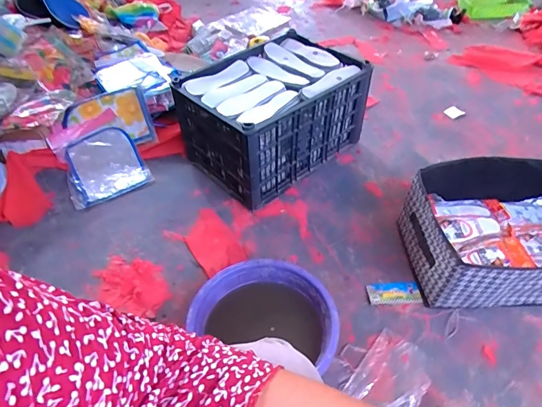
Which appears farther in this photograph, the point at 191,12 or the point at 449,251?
the point at 191,12

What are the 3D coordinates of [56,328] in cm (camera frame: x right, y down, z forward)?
(-11.8, 6.9, 21.4)

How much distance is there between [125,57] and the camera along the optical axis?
1.621 meters

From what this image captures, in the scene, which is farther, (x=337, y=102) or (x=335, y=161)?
(x=335, y=161)

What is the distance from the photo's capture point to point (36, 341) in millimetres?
197

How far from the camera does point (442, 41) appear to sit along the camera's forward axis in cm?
189.8

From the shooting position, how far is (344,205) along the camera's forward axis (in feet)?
3.759

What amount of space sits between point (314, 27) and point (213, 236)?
1.486 meters

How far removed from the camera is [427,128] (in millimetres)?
1425

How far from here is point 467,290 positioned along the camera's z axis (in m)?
0.814

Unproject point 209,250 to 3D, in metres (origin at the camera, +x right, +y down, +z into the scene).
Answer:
(-0.165, 0.126, 1.046)

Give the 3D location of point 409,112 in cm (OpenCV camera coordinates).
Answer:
(52.8, -34.6, 149.3)

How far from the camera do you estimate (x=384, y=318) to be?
2.925 feet

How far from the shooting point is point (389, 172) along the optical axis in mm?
1254

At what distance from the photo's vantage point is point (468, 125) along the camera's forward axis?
4.619ft

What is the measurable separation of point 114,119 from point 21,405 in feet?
4.256

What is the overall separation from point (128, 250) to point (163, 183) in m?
0.275

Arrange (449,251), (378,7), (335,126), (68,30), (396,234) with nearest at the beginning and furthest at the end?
(449,251)
(396,234)
(335,126)
(68,30)
(378,7)

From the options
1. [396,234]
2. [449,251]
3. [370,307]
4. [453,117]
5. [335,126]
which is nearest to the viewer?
[449,251]

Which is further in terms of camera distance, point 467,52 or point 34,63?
point 467,52

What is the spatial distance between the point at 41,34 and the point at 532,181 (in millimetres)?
2079

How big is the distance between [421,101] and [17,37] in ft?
5.446

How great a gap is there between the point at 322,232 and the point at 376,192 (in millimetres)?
225
